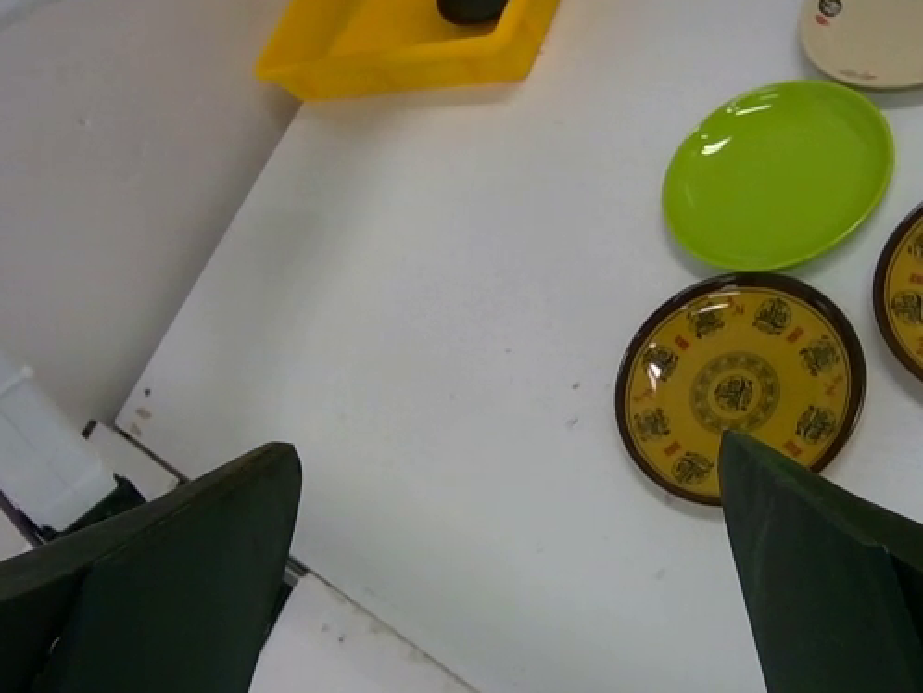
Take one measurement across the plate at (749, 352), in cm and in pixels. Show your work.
Physical span ≈ 15.0 cm
Edges: (619, 425), (857, 341)
Apparent span = √((857 − 619)² + (425 − 341)²) = 252 px
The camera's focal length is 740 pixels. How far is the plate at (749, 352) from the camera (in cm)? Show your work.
Distance from the camera = focal length × physical span / apparent span = 740 × 15.0 / 252 = 44.0 cm
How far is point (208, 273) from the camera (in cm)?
81.9
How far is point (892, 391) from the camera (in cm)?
40.7
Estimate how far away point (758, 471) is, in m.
0.124
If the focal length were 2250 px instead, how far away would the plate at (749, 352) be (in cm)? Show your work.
Distance from the camera = focal length × physical span / apparent span = 2250 × 15.0 / 252 = 133.9 cm
